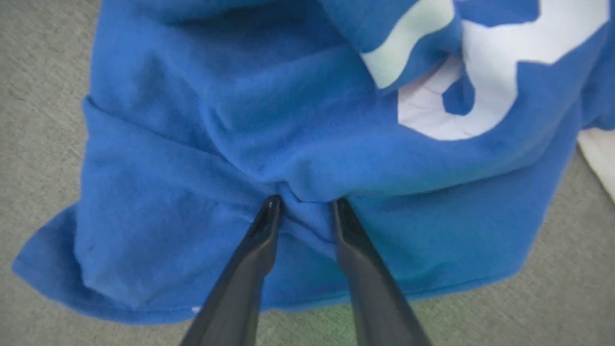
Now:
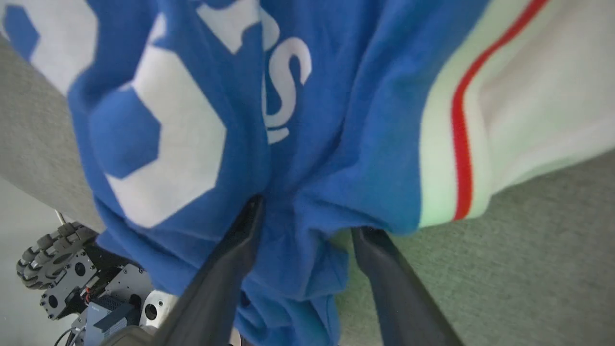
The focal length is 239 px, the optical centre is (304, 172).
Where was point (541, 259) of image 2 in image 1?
out of view
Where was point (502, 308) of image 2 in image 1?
out of view
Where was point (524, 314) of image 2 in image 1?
out of view
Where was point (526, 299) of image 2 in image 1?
out of view
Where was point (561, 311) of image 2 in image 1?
out of view
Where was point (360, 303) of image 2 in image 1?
out of view
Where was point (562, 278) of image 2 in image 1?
out of view
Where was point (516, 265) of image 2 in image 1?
out of view
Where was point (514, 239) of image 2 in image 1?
out of view
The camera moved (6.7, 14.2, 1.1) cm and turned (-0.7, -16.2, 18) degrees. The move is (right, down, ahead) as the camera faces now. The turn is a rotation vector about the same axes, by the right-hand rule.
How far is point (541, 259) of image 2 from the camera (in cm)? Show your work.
Same point in image 1: out of view, so can't triangulate
Depth ≈ 8.5 cm
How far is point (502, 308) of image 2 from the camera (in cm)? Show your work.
Same point in image 1: out of view, so can't triangulate
Depth ≈ 9.2 cm
